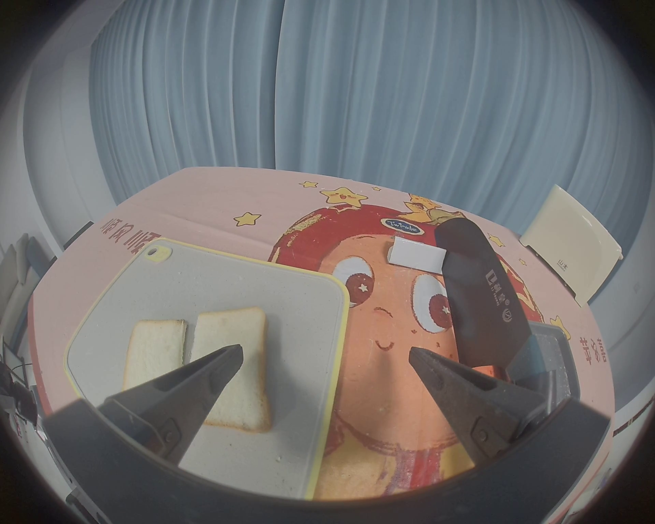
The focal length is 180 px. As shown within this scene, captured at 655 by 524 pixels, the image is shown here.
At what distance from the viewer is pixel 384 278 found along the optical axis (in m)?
0.166

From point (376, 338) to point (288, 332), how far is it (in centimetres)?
6.4

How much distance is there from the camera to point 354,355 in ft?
0.370

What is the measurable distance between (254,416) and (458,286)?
0.183 m

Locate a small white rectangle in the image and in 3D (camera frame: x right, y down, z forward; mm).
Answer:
(417, 255), at (93, -8, 173)

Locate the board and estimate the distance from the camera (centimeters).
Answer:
[204,287], 13.7 centimeters

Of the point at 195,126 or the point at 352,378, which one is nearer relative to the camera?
the point at 352,378

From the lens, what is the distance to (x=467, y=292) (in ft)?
0.404

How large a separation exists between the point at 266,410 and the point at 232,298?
88 mm

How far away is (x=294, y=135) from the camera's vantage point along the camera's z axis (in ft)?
2.413

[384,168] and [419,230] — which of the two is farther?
[384,168]

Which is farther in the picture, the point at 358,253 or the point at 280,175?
the point at 280,175

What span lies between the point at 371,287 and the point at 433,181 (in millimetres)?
820

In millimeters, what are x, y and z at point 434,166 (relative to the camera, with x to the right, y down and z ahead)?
(483, -432, 667)

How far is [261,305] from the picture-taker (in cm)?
13.1

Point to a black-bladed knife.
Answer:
(480, 296)

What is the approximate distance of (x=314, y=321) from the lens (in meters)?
0.126

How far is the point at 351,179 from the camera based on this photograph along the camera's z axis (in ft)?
2.711

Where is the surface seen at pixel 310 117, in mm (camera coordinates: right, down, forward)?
(-78, -666, 673)

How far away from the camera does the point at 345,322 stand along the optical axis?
0.425 feet
